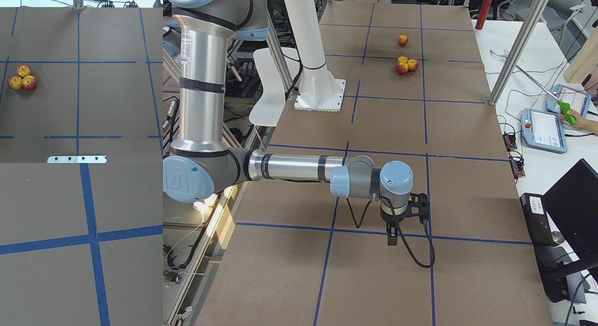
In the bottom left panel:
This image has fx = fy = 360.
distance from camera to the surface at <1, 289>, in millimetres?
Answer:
390mm
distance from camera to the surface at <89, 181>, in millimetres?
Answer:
401mm
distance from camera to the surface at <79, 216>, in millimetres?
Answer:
399mm
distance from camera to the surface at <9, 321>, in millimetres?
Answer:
389mm
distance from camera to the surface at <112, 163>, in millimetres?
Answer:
404mm
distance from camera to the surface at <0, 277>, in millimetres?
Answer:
391mm
